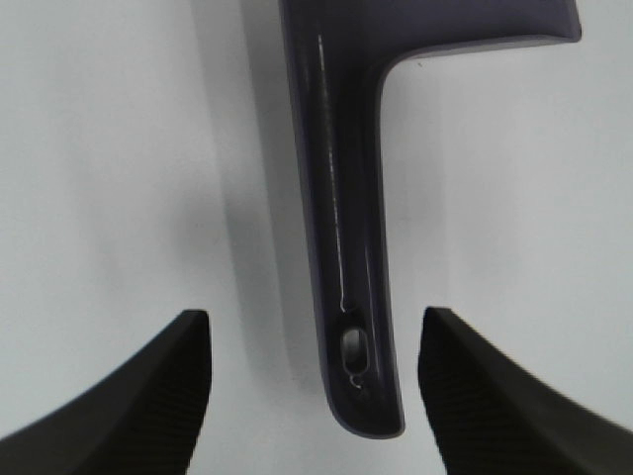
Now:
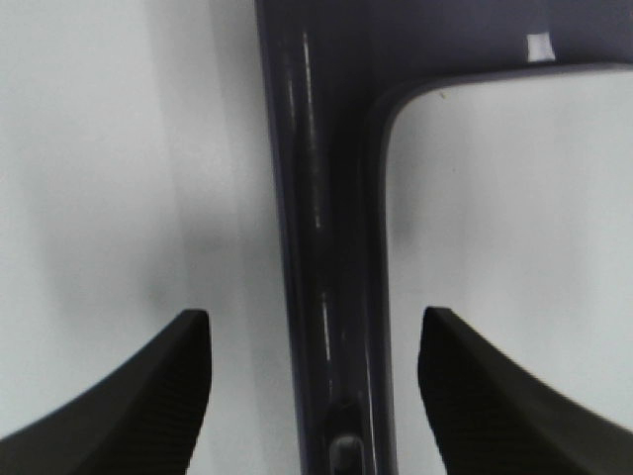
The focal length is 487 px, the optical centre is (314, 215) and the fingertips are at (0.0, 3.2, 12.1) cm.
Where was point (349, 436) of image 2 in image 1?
[355, 330]
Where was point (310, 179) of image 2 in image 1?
[324, 134]
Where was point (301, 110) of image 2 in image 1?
[314, 75]
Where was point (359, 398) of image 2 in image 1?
[363, 305]
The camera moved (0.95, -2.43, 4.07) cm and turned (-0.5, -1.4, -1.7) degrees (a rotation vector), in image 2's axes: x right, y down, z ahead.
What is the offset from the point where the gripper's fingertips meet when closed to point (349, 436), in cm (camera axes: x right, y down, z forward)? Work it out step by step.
Match in image 1: (355, 330)
Lens distortion: small
Corrected for the turn = (355, 330) rotated by (0.5, 1.4, 1.7) degrees = (364, 327)
Parallax in y = 327 - 436 = -109 px
Pixels from centre = 327 - 215 = 112 px
Depth = (focal length * move down - pixels from centre * move ahead) / parallax = (487 * (-2.43) - 112 * 4.07) / (-109) = (-1183.41 - 455.84) / (-109) = -1639.25 / (-109) = 15.0 cm
Right of the camera = (x - centre x) * depth / focal length = (349 - 314) * 15.0 / 487 = 1.1 cm
Down from the camera = (y - centre y) * depth / focal length = (436 - 215) * 15.0 / 487 = 6.8 cm
From the fingertips = (right, down, depth) - fingertips = (1.1, 6.8, 15.0) - (0.0, 3.2, 12.1) = (1.1, 3.6, 2.9) cm
Would the fingertips close on that exact spot? no
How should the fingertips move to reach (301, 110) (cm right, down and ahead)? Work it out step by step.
Match in image 1: (314, 75)
Lens distortion: small
Corrected for the turn = (314, 75) rotated by (0.5, 1.4, 1.7) degrees = (330, 71)
Parallax in y = 71 - 110 = -39 px
Pixels from centre = 71 - 215 = -144 px
Depth = (focal length * move down - pixels from centre * move ahead) / parallax = (487 * (-2.43) - (-144) * 4.07) / (-39) = (-1183.41 - (-586.08)) / (-39) = -597.33 / (-39) = 15.3 cm
Right of the camera = (x - centre x) * depth / focal length = (301 - 314) * 15.3 / 487 = -0.4 cm
Down from the camera = (y - centre y) * depth / focal length = (110 - 215) * 15.3 / 487 = -3.3 cm
From the fingertips = (right, down, depth) - fingertips = (-0.4, -3.3, 15.3) - (0.0, 3.2, 12.1) = (-0.4, -6.5, 3.2) cm
Would the fingertips close on that exact spot? no
